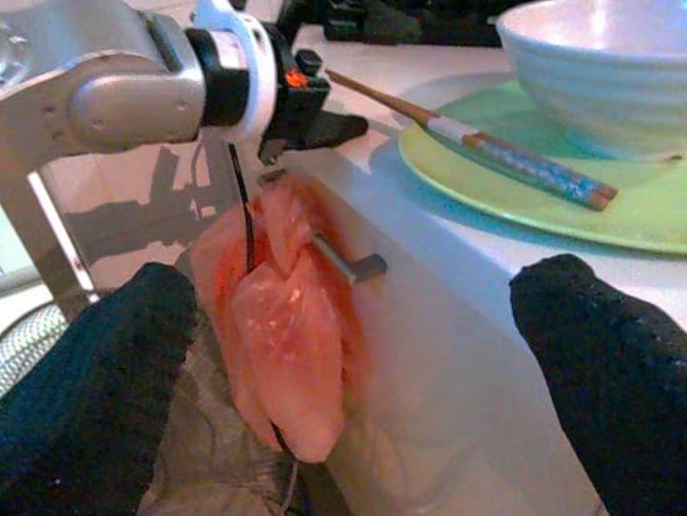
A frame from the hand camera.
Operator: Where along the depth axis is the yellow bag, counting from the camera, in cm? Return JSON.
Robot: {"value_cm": null}
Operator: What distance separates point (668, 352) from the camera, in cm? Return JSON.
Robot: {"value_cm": 6.8}
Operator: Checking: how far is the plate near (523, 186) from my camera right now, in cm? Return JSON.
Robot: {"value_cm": 24.4}
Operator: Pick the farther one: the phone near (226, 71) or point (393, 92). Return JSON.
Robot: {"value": null}
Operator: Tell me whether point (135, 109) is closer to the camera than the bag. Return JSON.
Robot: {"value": true}
